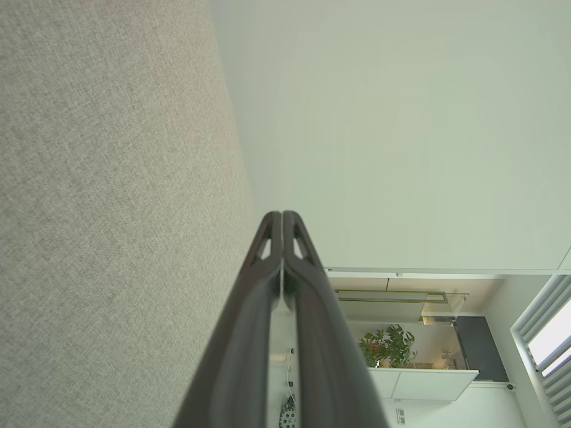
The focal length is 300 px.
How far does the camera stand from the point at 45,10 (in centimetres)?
11.3

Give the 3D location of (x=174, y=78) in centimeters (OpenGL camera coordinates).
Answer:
(-8.1, 9.9, -21.1)

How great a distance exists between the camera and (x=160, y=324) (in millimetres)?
204

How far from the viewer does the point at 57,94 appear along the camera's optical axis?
122 mm

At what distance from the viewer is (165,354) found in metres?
0.214

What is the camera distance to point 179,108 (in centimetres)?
21.9

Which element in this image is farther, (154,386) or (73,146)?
(154,386)

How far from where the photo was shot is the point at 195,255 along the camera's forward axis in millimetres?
248

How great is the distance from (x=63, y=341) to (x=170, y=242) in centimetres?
8.8

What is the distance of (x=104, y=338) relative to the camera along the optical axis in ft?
0.522

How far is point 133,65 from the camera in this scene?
0.166 metres

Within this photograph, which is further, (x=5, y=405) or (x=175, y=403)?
(x=175, y=403)

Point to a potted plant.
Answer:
(388,344)

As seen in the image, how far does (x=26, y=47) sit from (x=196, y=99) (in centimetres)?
14.4

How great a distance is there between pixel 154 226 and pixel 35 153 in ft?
0.282

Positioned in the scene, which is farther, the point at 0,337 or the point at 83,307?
the point at 83,307

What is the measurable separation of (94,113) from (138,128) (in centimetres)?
3.3

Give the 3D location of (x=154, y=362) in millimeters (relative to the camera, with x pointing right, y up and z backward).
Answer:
(-89, -102, -203)
